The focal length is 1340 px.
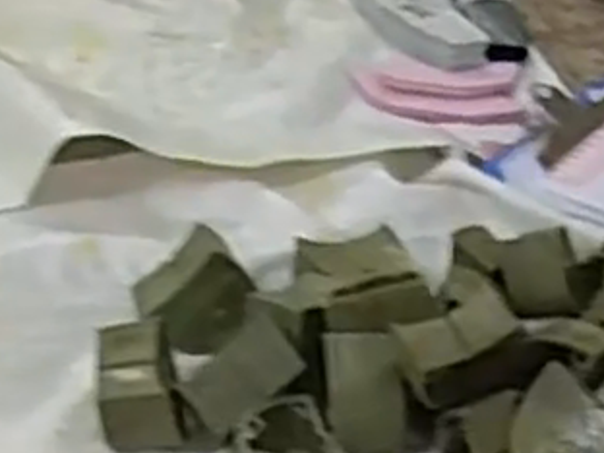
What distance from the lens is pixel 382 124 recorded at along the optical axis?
0.76m

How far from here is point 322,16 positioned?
878 mm

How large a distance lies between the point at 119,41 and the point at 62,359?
0.29 m

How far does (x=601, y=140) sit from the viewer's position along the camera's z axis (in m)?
0.73

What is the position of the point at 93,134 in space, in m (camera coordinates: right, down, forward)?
(-0.101, -0.045, 0.666)

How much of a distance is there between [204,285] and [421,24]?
0.31m

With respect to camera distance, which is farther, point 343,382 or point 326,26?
point 326,26

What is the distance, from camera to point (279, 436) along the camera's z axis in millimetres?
544

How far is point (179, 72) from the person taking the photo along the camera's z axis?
2.638 ft

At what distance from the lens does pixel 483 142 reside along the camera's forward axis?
0.73m

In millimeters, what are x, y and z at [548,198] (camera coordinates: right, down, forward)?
(127, -14, 682)

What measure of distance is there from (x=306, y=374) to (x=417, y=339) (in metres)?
0.06

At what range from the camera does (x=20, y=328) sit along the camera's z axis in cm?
59.0

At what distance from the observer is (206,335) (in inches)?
24.10

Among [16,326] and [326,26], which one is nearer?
[16,326]

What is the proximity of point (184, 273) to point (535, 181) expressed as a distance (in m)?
0.21

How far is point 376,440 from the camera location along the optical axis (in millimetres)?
545

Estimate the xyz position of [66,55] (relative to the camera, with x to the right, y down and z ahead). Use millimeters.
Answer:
(-137, -101, 798)

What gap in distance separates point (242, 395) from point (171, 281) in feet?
0.24

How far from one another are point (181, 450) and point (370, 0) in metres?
0.41
